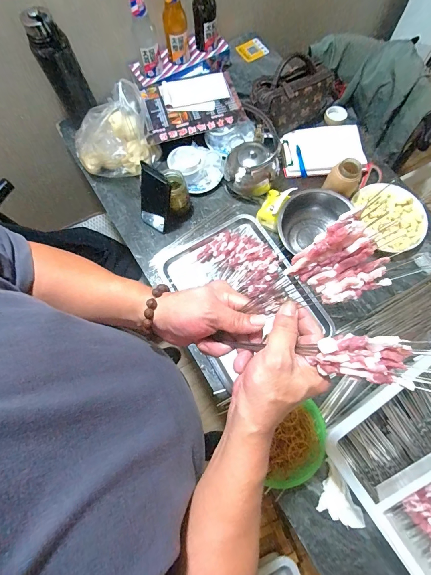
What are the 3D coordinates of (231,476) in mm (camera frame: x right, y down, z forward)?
(15, 183, 291)

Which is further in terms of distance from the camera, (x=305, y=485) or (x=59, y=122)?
(x=59, y=122)

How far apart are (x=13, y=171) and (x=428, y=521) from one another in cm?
129.8

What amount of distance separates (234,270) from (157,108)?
0.476 metres

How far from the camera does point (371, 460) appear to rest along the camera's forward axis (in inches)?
23.19

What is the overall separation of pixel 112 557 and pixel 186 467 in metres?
0.132

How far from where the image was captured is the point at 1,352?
20.3 cm

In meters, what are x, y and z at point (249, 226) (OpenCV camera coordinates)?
(0.084, -0.151, 0.747)

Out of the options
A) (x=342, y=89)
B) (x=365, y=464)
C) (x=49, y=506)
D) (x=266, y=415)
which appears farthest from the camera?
(x=342, y=89)

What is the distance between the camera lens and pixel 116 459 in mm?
237

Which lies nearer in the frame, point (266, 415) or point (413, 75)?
point (266, 415)

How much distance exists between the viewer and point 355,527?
570 millimetres

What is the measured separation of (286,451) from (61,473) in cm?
49.2

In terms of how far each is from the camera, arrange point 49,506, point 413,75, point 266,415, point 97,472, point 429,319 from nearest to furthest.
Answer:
point 49,506 → point 97,472 → point 266,415 → point 429,319 → point 413,75

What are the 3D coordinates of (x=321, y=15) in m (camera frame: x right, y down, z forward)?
(0.374, -0.961, 1.061)

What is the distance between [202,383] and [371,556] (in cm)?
44.3

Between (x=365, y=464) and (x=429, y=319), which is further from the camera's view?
(x=429, y=319)

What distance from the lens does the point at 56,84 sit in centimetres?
74.3

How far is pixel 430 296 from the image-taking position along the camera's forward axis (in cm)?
70.2

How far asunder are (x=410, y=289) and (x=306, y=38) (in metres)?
1.025

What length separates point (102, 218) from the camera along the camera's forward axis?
109.8cm

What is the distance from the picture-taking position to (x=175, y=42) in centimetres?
78.9

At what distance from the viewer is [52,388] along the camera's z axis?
21.8 centimetres
